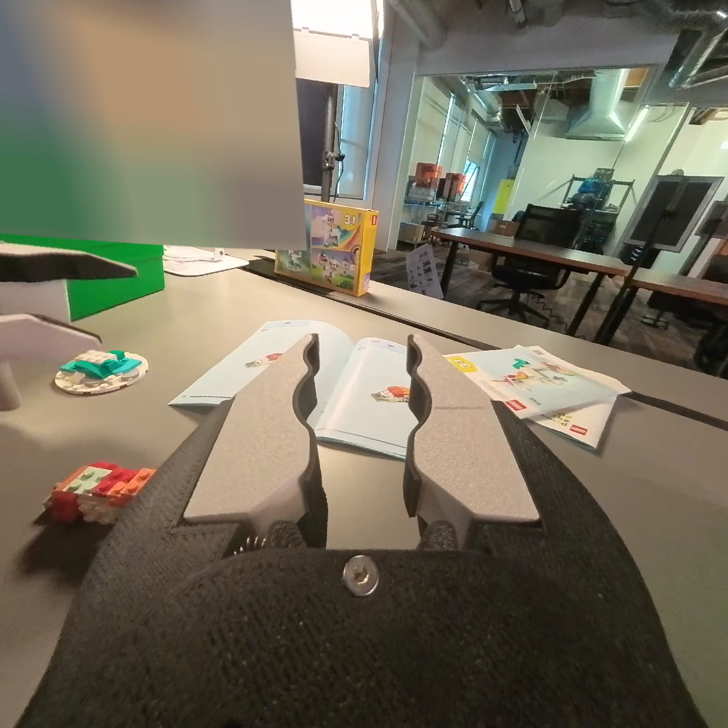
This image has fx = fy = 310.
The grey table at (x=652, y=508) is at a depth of 22 cm.
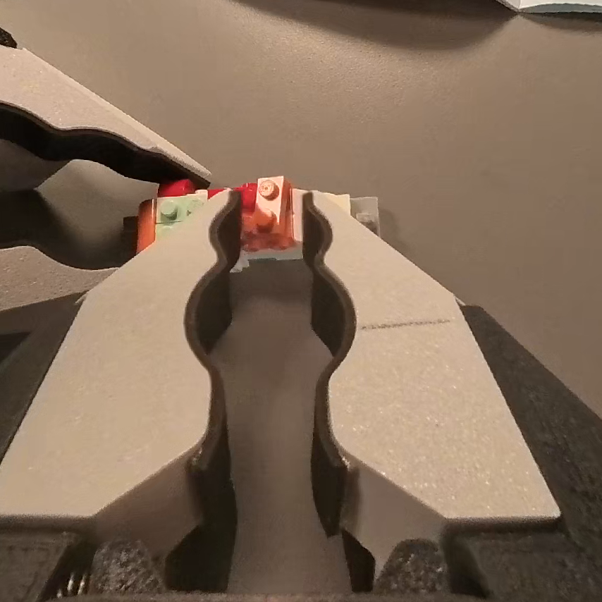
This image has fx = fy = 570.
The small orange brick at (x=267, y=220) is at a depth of 15 cm.
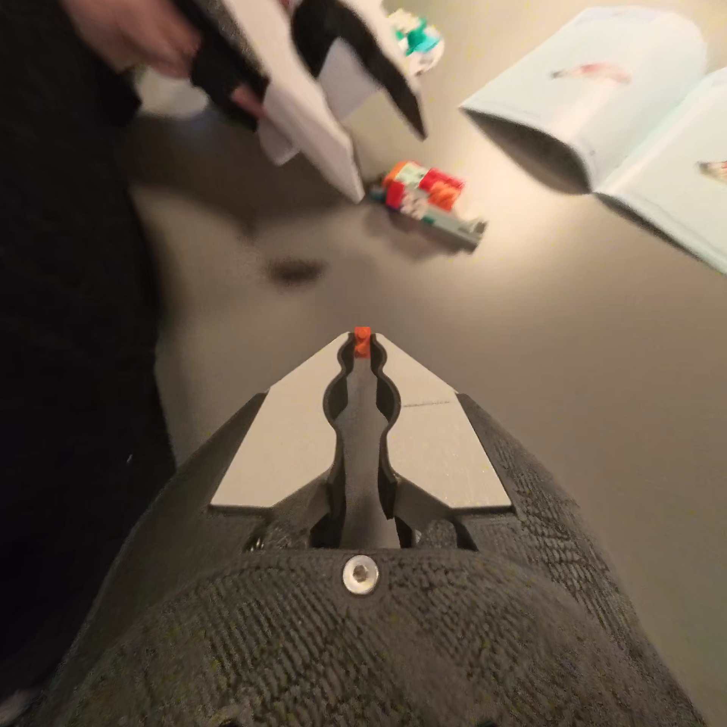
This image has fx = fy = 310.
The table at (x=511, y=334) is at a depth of 18 cm.
